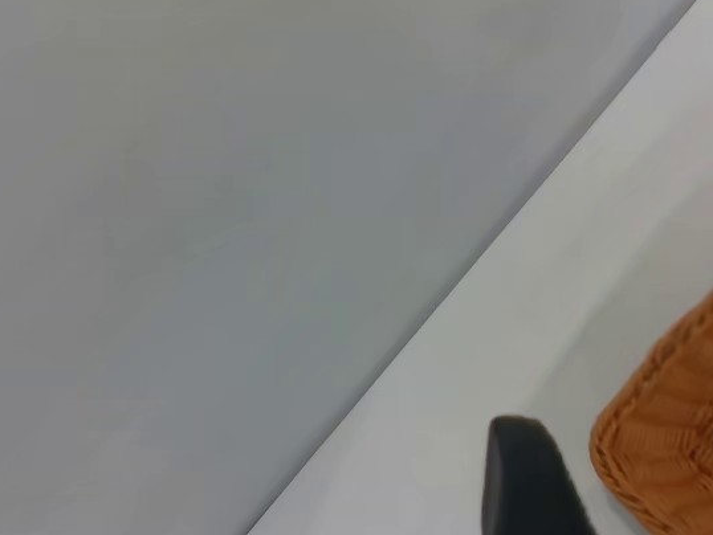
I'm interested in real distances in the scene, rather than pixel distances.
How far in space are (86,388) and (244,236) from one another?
0.142m

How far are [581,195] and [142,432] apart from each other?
0.386m

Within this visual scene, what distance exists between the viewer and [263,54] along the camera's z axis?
1.597 feet

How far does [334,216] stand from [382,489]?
21.3 cm

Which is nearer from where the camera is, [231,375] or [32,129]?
[32,129]

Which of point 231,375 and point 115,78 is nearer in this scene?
point 115,78

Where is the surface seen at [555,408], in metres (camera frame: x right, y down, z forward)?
(0.139, 0.098, 0.567)

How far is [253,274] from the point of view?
1.856 feet

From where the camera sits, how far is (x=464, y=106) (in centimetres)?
61.7

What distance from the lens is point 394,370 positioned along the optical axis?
68.1 centimetres

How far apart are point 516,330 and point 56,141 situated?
1.177 feet

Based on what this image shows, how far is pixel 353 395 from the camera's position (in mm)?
703

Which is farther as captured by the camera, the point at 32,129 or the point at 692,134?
the point at 692,134

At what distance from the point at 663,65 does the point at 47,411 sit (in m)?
0.551

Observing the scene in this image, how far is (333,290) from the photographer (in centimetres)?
62.4

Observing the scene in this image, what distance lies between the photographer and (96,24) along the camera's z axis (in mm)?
417

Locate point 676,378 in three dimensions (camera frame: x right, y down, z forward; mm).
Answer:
(194, 68, 499)

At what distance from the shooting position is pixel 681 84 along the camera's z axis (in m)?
0.666

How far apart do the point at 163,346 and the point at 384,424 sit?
0.660 ft

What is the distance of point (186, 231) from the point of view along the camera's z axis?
1.681 ft

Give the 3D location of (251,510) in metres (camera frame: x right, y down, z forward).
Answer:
(-0.091, 0.210, 0.693)
